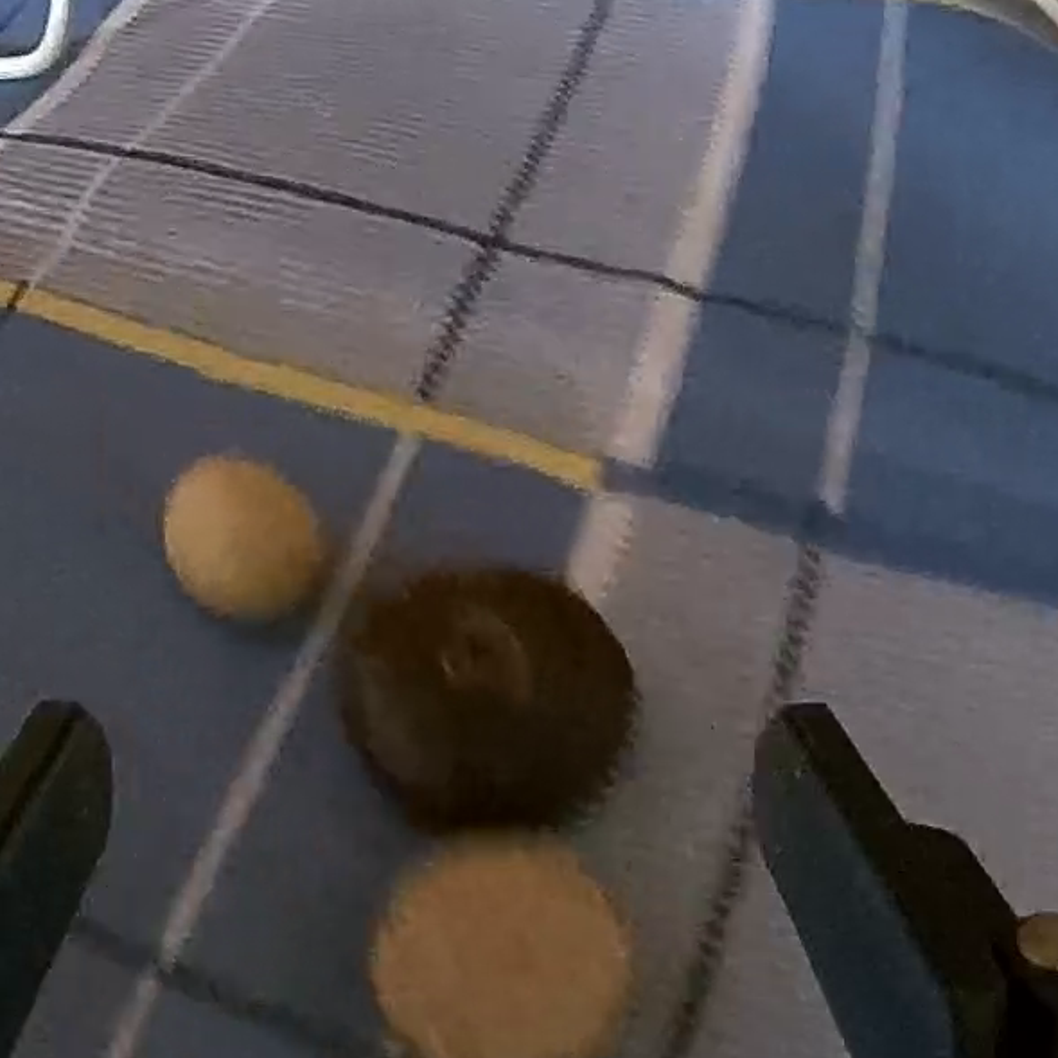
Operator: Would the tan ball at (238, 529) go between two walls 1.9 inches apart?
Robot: Yep.
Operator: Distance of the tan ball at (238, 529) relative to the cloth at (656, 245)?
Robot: Approx. 4.4 inches.
